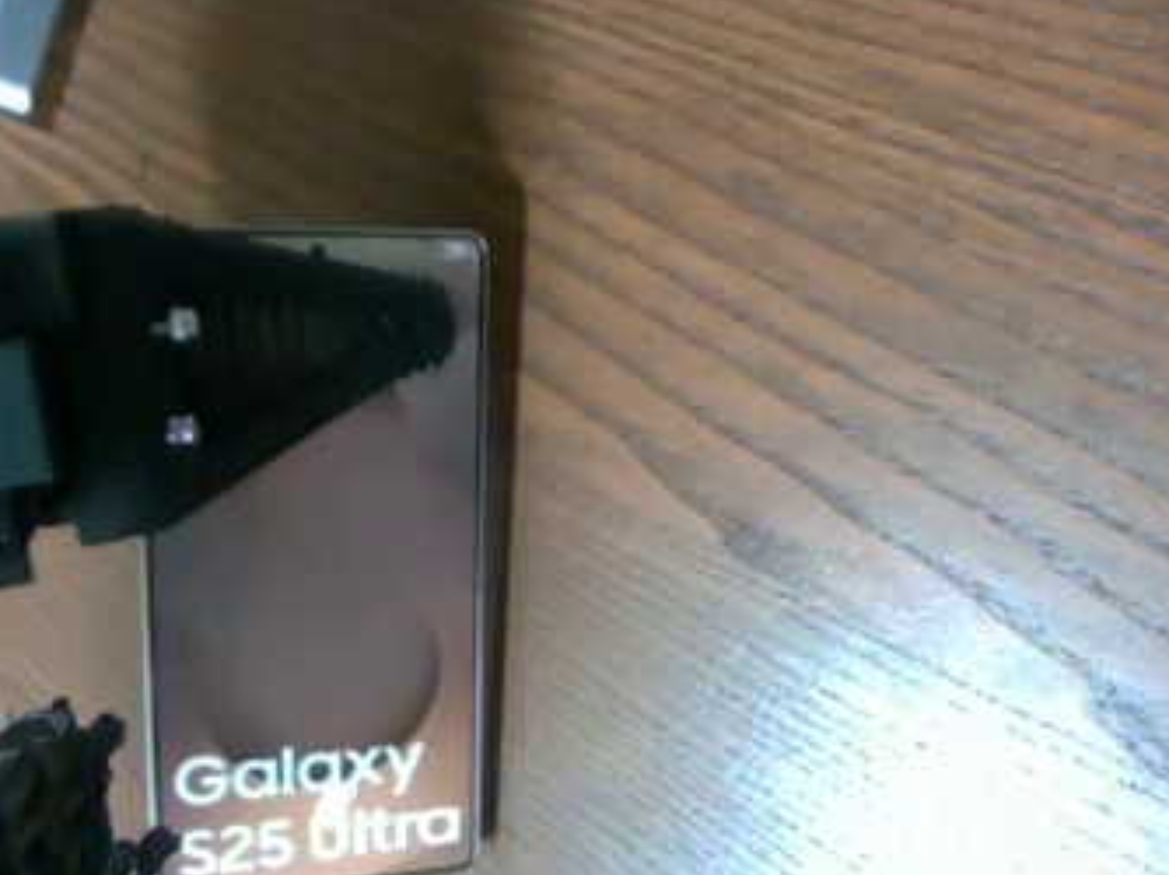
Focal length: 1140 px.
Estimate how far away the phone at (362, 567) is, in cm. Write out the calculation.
Actual span ≈ 7.8 cm
Edge pixels: (145, 567), (491, 567)
Apparent span = 491 - 145 = 346 px
Depth = focal length * actual span / apparent span = 1140 * 7.8 / 346 = 25.7 cm
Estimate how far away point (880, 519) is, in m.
0.23
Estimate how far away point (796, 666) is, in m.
0.24
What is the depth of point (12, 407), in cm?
19.6
